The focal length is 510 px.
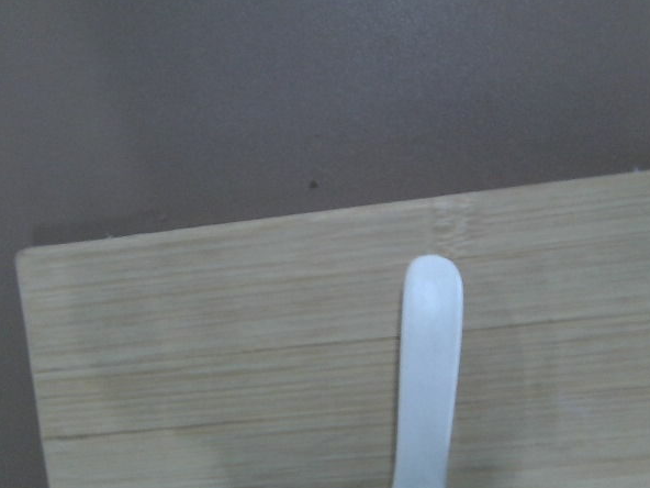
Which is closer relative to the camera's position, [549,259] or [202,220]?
[549,259]

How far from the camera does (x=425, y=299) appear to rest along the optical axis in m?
0.15

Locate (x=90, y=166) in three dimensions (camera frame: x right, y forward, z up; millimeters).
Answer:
(-83, 181, 28)

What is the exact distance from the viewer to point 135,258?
0.16m

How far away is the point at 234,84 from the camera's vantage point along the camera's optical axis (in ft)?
0.57

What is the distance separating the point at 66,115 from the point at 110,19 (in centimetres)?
3.7

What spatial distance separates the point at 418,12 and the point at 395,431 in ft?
0.45

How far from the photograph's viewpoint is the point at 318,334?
0.16 meters

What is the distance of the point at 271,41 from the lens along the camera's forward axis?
0.17 metres

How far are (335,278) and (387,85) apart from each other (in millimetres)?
68

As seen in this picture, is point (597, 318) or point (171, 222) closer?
point (597, 318)

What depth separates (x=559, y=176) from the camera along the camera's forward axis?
16.7 cm

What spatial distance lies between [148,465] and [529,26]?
190 mm

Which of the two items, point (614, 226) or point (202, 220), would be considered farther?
point (202, 220)

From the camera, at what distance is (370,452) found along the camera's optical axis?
160 millimetres

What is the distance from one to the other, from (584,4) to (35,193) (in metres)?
0.20

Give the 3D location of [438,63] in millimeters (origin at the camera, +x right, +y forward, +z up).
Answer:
(38, 169, 60)

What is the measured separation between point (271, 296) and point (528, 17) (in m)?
0.12

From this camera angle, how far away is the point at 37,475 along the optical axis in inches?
7.46

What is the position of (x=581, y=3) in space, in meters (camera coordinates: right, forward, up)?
(0.084, 0.164, 0.078)

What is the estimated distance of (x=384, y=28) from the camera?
0.556 ft
